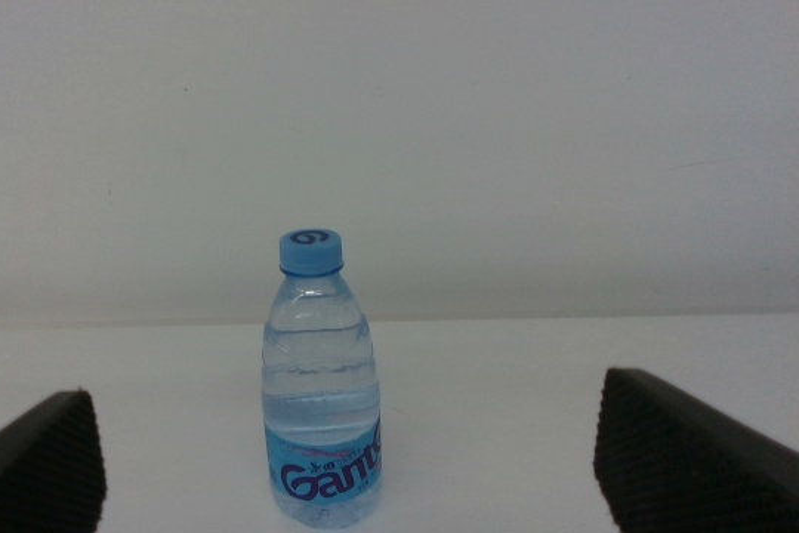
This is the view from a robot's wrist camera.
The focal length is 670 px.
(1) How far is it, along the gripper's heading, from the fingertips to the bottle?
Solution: 19.3 centimetres.
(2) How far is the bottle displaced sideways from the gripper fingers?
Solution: Left: 1.0 centimetres.
